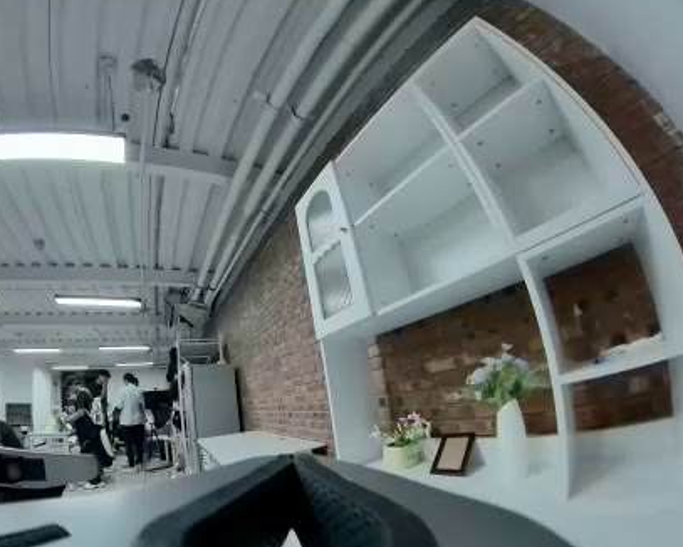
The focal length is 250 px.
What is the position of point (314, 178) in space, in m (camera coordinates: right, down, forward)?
(-0.168, -0.649, 1.731)

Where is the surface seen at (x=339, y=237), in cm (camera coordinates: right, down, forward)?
(-0.5, -12.6, 90.4)

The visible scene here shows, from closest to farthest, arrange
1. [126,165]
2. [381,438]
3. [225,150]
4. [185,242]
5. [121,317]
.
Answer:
[381,438]
[126,165]
[225,150]
[185,242]
[121,317]

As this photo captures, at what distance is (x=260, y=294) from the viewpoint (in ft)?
7.327

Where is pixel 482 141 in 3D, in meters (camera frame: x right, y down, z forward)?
(0.362, -0.343, 0.616)

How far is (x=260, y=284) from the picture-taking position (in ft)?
7.397

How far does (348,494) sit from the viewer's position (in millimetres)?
68

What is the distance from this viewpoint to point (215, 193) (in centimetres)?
214.3

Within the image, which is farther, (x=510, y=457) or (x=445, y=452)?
(x=445, y=452)

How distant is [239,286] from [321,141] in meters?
1.832

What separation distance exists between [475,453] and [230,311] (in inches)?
117.44

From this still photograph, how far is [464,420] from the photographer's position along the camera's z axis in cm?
75.5

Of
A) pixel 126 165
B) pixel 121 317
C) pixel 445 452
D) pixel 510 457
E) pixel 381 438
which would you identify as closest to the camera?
pixel 510 457

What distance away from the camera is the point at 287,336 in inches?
69.52

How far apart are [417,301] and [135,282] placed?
134.09 inches

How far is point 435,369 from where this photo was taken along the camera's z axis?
0.884m

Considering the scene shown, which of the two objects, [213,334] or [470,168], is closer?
[470,168]

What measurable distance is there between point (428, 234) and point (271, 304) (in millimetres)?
1471

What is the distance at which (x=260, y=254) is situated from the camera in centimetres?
232.1

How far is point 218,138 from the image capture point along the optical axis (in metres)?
1.715

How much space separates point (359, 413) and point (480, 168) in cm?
89.1

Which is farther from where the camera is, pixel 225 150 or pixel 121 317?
pixel 121 317

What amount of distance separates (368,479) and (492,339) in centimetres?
83.5
